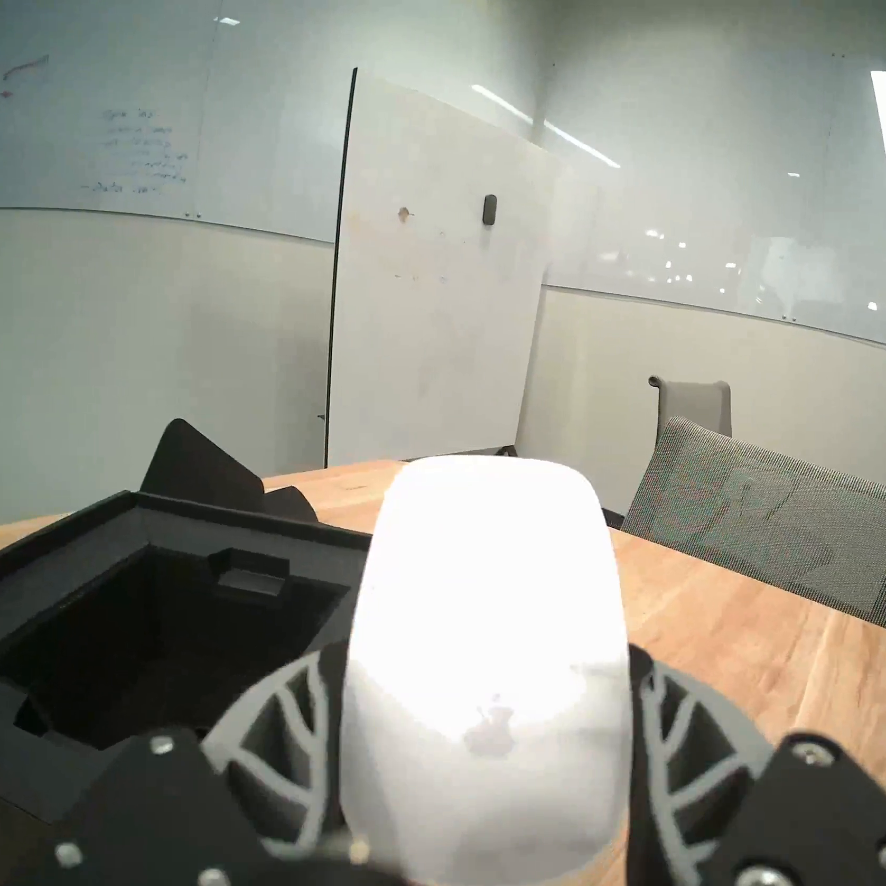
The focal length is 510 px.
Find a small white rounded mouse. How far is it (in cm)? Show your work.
Location: (486, 682)
Endpoints: (347, 663), (628, 680)
Size in pixels = √((628 - 347)² + (680 - 663)²) = 282 px
Actual size ≈ 5.6 cm
Depth = focal length · actual size / size in pixels = 510 · 5.6 / 282 = 10.1 cm
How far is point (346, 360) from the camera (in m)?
1.935
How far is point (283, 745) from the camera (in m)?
0.085
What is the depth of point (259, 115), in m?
1.588
